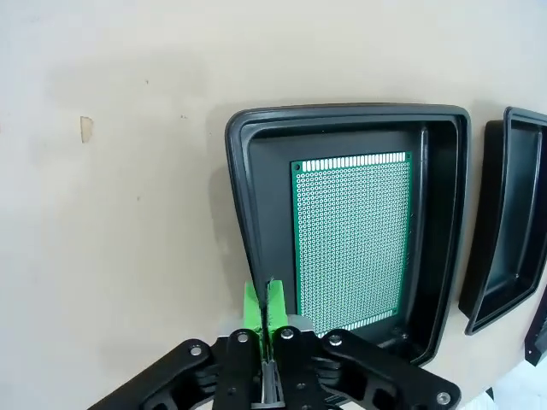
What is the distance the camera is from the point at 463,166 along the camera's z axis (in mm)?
157

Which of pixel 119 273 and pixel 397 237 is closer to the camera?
pixel 119 273

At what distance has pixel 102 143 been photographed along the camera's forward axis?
0.13 meters

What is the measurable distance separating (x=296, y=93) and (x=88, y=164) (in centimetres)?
10.7

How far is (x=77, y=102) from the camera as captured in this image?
0.12 meters

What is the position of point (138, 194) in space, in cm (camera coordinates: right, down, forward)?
(-6.4, -0.7, 13.8)

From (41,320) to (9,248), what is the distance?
0.05m

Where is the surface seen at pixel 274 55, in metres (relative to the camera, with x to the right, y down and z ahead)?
(0.001, -0.075, 0.140)

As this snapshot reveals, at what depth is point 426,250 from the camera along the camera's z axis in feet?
0.62

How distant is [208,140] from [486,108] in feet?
0.68

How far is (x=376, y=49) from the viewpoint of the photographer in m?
0.15

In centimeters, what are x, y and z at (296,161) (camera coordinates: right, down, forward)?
(1.1, -2.3, 15.0)

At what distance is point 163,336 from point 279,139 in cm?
12.7

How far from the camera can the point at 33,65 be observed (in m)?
0.10

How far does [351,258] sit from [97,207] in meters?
0.14

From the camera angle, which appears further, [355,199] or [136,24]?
[355,199]

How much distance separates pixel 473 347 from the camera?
27.7 cm

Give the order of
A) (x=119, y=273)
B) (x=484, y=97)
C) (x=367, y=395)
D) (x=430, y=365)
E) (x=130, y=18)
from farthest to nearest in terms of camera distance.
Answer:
(x=430, y=365) → (x=484, y=97) → (x=119, y=273) → (x=130, y=18) → (x=367, y=395)

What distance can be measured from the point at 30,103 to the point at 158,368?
0.432ft

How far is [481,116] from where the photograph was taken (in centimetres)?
19.1

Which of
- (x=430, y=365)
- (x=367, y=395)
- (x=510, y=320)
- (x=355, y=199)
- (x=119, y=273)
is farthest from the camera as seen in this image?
(x=510, y=320)

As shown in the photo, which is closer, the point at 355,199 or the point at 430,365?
the point at 355,199

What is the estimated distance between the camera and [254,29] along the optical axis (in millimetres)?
133
